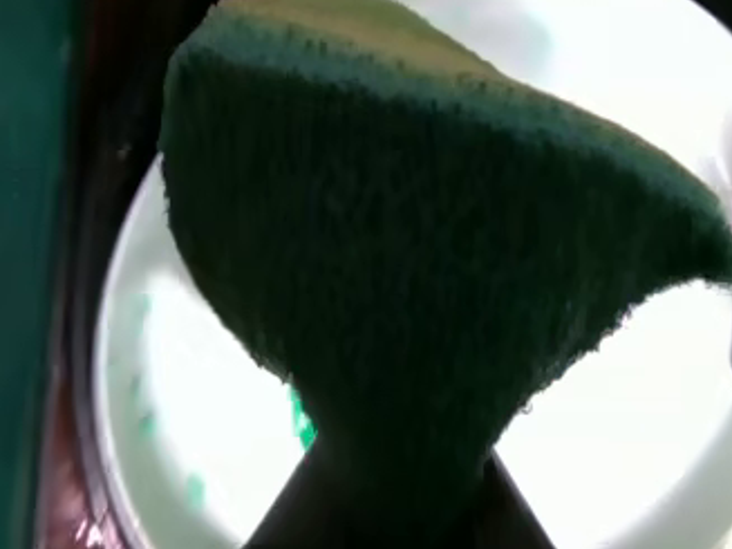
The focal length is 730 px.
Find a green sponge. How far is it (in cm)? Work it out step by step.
Position in the image: (430, 227)
Opposite edges: (245, 341), (536, 92)
Span in pixels = sqrt((536 - 245)^2 + (341 - 92)^2) = 383 px
Real span: about 3.9 cm
Distance from the camera = focal length * real span / span in pixels = 730 * 3.9 / 383 = 7.4 cm
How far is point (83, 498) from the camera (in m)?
0.174
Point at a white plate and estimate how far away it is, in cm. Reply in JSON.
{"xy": [641, 444], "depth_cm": 21.1}
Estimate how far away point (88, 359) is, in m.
0.169
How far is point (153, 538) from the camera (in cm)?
16.7
